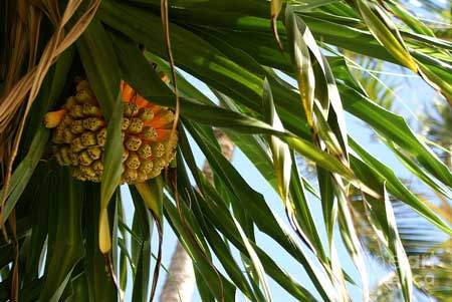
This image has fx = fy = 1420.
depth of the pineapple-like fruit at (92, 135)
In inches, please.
About 83.1 inches.

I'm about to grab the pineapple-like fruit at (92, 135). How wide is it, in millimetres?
About 198 millimetres.

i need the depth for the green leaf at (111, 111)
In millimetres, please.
Estimated at 2097 millimetres.

